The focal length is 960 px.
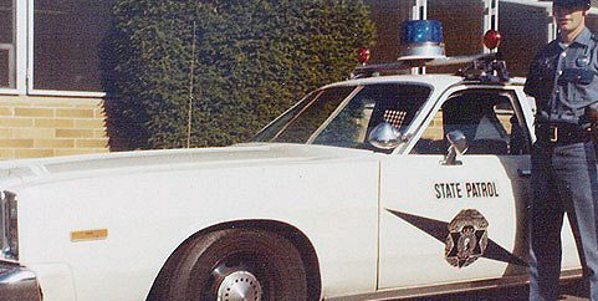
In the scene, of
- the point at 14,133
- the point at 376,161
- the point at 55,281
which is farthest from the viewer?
the point at 14,133

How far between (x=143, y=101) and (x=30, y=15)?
56.1 inches

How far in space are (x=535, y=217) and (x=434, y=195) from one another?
654mm

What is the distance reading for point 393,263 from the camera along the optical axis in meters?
4.79

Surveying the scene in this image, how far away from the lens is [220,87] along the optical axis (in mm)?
8968

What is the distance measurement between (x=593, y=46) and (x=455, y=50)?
24.5ft

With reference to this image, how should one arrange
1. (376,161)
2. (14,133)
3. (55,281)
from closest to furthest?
(55,281) → (376,161) → (14,133)

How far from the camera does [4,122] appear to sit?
902cm

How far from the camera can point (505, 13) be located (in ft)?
42.5

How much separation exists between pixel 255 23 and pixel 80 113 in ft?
6.33

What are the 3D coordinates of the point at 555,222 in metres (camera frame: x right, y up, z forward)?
(1.38, -0.39, 5.14)

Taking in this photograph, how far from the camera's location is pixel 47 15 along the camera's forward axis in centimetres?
927

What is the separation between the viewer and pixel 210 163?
456 centimetres

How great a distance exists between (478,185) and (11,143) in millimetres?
5406

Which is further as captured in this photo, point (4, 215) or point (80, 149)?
point (80, 149)

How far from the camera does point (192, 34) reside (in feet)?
29.0

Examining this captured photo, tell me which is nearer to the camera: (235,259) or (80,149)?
(235,259)

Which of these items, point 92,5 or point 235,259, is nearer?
point 235,259

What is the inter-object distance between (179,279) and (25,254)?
66cm

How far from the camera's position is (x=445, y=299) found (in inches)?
246

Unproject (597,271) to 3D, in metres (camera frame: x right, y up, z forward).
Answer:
(1.57, -0.64, 4.98)

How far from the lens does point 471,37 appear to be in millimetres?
12667

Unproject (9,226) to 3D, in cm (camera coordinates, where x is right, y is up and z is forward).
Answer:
(-121, -32, 407)
